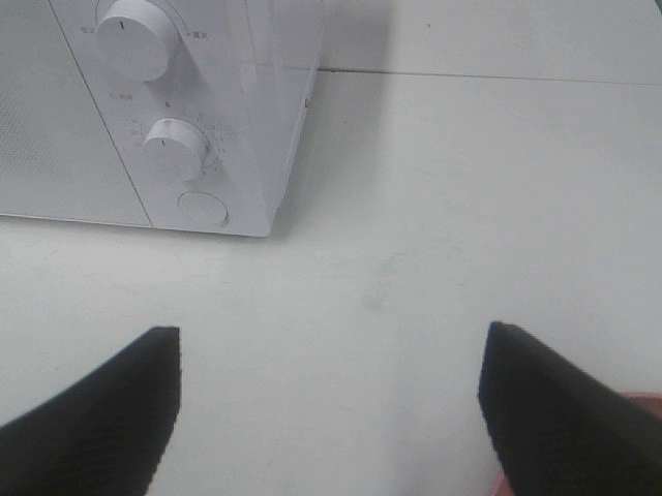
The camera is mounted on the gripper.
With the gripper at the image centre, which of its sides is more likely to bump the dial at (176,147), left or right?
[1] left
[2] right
1

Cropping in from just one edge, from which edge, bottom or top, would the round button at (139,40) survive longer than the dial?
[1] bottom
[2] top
1

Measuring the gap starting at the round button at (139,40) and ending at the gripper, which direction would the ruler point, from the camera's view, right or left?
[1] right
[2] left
1

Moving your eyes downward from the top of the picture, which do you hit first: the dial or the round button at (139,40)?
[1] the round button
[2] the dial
1

